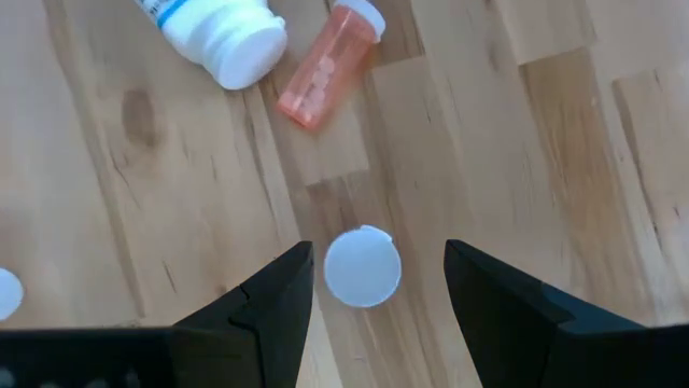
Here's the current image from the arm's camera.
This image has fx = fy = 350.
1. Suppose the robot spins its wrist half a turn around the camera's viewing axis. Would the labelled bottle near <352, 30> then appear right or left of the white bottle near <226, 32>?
left
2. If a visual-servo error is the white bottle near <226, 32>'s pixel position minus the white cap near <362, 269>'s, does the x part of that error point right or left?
left
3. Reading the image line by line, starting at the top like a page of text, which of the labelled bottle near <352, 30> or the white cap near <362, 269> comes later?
the white cap
